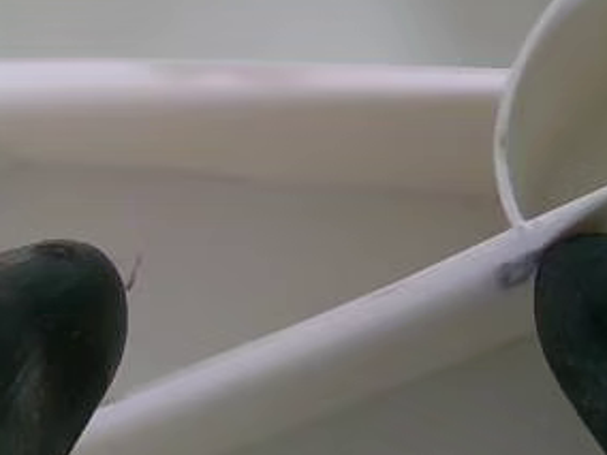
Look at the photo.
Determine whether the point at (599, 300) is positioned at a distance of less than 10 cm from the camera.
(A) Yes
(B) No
A
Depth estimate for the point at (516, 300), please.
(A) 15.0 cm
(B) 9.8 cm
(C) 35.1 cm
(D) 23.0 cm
B
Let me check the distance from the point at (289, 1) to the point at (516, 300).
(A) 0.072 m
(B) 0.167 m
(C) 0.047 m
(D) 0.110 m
A
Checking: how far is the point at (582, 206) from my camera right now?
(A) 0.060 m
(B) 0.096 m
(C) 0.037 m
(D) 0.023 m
B
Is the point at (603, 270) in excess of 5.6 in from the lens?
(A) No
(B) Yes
A
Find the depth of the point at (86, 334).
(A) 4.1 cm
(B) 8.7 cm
B
